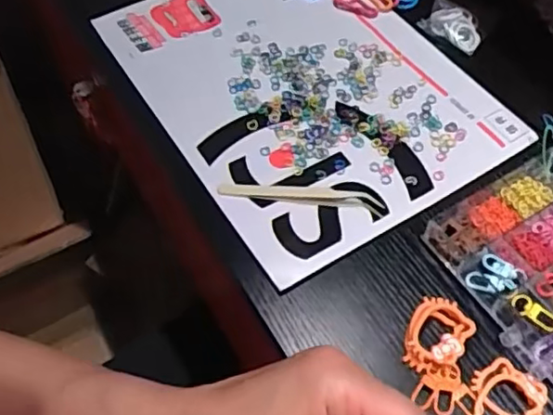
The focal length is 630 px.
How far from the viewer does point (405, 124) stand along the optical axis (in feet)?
1.65

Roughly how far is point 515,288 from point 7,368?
311mm

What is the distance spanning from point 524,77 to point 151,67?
12.90 inches

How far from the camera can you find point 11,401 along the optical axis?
0.34 m

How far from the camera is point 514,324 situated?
1.303 feet

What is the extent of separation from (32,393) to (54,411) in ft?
0.07

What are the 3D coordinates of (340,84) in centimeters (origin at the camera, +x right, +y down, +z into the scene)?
(5.4, -10.4, 53.3)

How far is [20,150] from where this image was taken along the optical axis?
37.76 inches

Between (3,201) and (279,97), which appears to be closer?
(279,97)

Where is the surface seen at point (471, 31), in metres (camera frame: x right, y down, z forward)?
(0.173, -0.157, 0.553)

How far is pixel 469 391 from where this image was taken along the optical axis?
0.38 meters

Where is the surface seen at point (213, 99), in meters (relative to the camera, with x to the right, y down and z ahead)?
(-0.051, -0.089, 0.523)

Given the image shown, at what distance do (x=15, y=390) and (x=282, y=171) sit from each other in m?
0.24

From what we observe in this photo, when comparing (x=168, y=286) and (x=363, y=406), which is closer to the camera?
(x=363, y=406)

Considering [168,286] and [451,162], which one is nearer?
[451,162]

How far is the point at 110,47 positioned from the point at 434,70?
0.28 metres

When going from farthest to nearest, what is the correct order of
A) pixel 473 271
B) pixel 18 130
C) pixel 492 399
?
pixel 18 130
pixel 473 271
pixel 492 399

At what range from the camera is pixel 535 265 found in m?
0.42

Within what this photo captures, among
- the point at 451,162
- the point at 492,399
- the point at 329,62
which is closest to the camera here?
the point at 492,399

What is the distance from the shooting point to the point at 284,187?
46.7 cm

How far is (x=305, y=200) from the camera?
46.4cm

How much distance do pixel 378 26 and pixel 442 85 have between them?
0.10 m

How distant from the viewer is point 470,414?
37.2 cm
